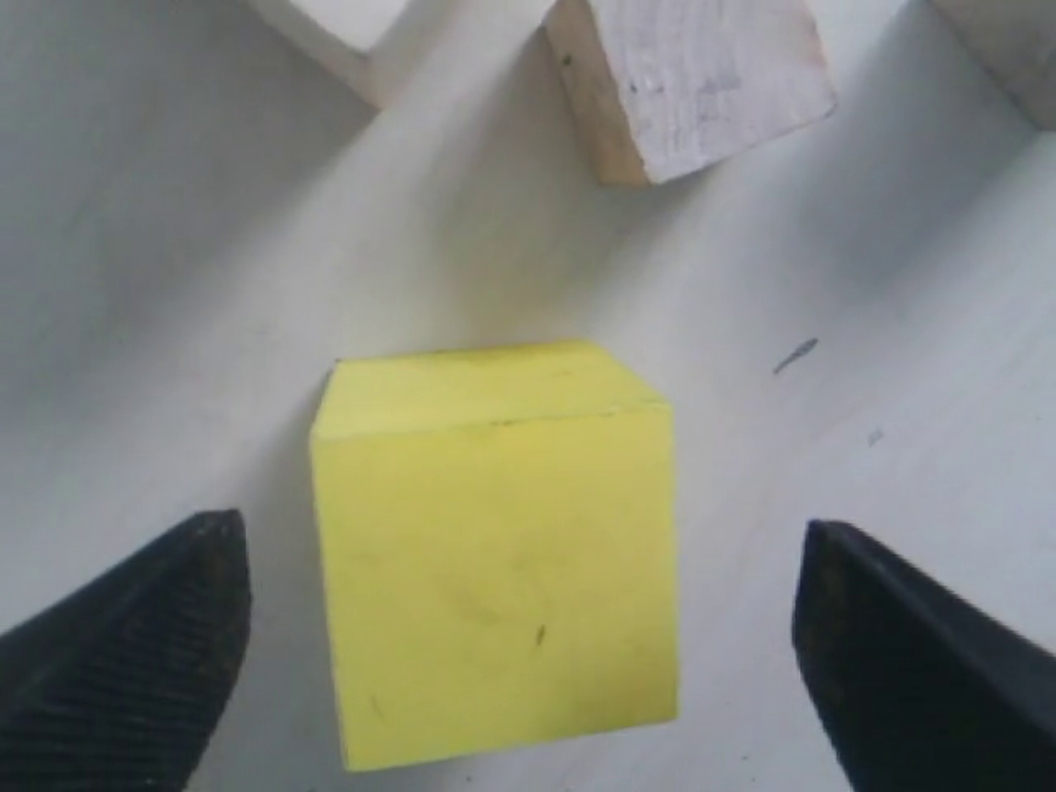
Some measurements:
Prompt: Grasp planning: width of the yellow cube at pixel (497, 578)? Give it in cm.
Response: 5.7 centimeters

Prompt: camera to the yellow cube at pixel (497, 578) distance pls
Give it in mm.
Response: 132 millimeters

